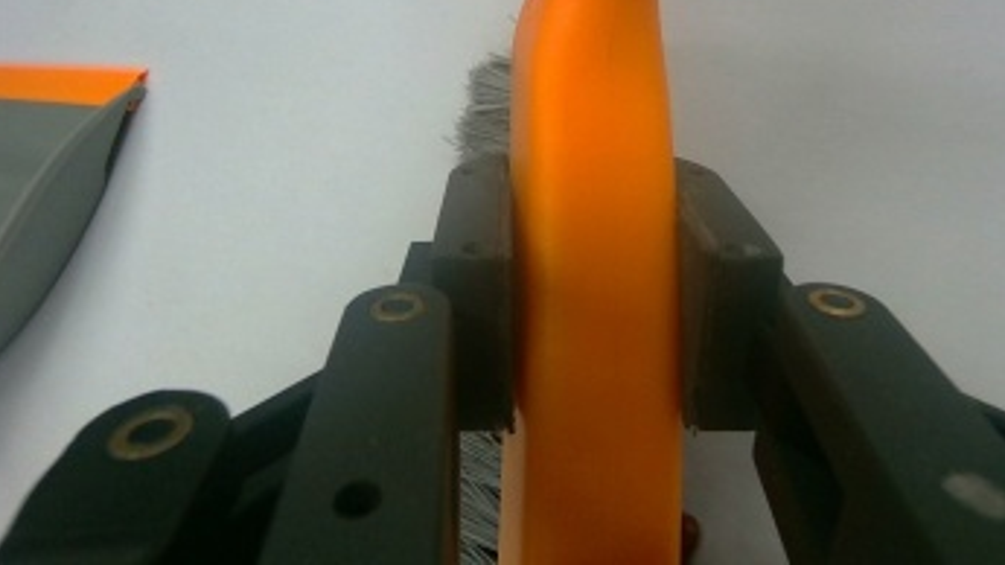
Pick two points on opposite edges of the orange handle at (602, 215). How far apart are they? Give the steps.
Real span ≈ 2.1 cm
Opposite edges: (517, 215), (674, 215)
Span in pixels = 674 − 517 = 157 px
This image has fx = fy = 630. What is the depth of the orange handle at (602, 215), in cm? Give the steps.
Depth = focal length × real span / span in pixels = 630 × 2.1 / 157 = 8.4 cm
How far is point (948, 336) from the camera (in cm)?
10.9
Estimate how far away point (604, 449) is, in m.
0.081
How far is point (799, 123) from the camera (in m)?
0.127
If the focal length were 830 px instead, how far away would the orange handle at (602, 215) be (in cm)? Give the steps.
Depth = focal length × real span / span in pixels = 830 × 2.1 / 157 = 11.1 cm
